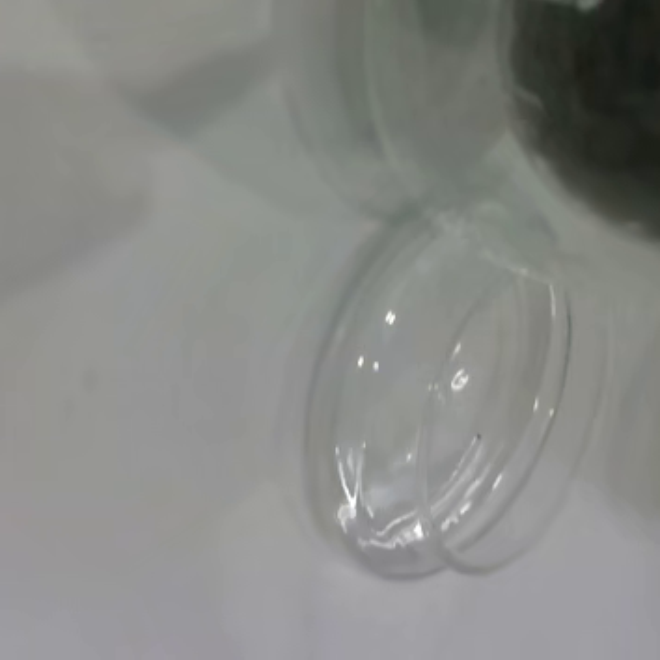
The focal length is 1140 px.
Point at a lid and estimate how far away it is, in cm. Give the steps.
Pixel: (457, 381)
Endpoints: (388, 575), (503, 249)
Span in the image = sqrt((503 - 388)^2 + (575 - 249)^2) = 346 px
Actual span: about 8.0 cm
Distance = focal length * actual span / span in the image = 1140 * 8.0 / 346 = 26.4 cm
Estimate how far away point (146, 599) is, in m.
0.206
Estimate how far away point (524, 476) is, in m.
0.308
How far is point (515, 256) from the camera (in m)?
0.279
